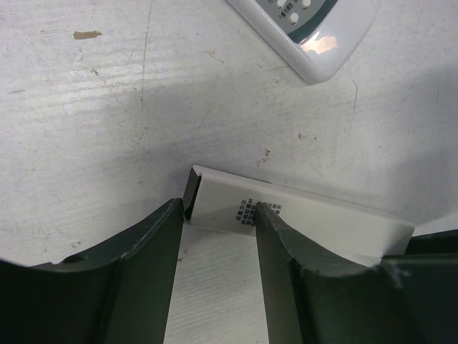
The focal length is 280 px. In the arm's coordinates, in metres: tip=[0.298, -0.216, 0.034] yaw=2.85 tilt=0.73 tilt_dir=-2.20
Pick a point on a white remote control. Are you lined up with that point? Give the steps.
White remote control: at (315, 34)
Spot straight below the gripper: (218, 207)
Gap right in the image: about 0.053 m
Gap up in the image: about 0.090 m
Image right, in the arm's axes = (cos(yaw), sin(yaw)) = (cos(2.85), sin(2.85)) = (-0.958, 0.287)
Image up, in the arm's axes = (-sin(yaw), cos(yaw)) = (-0.287, -0.958)
Move = gap right * image right + gap up * image up = 0.053 * (-0.958, 0.287) + 0.090 * (-0.287, -0.958) = (-0.077, -0.071) m
New position = tip + move = (0.298, -0.216) + (-0.077, -0.071) = (0.221, -0.287) m
Length of the move = sqrt((-0.077)^2 + (-0.071)^2) = 0.105 m
Lined up (within 0.02 m)? 0.105 >= 0.02, so no
